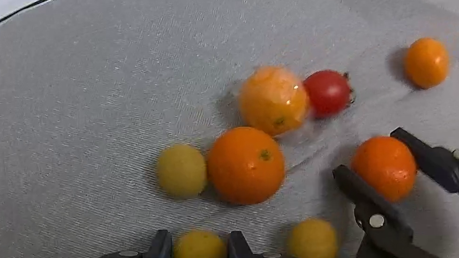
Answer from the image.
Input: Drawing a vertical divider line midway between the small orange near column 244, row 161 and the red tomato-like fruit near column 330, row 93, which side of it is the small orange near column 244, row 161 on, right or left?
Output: left
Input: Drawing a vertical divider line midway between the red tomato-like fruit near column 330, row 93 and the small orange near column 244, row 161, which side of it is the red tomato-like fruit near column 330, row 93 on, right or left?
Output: right
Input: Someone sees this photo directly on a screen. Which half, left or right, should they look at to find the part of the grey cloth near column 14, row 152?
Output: left
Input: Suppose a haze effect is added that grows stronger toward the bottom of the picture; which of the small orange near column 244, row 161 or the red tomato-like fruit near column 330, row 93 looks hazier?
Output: the small orange
